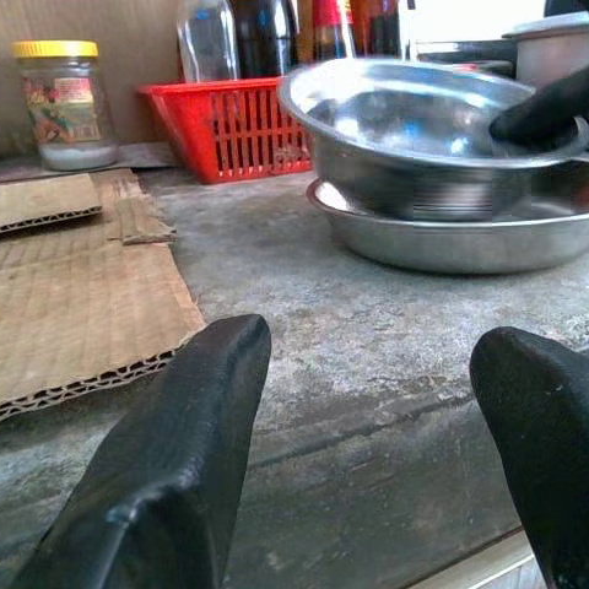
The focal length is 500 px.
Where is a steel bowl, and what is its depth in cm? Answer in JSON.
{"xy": [396, 128], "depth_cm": 28.8}
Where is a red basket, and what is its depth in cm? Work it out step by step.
Location: (227, 128)
Edges: (222, 81), (228, 181)
Apparent size = √((228 - 222)² + (181 - 81)²) = 100 px
True size ≈ 8.4 cm
Distance from the camera = focal length × true size / apparent size = 500 × 8.4 / 100 = 42.0 cm
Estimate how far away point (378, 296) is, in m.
0.207
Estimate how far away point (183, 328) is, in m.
0.164
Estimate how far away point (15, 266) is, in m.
0.245
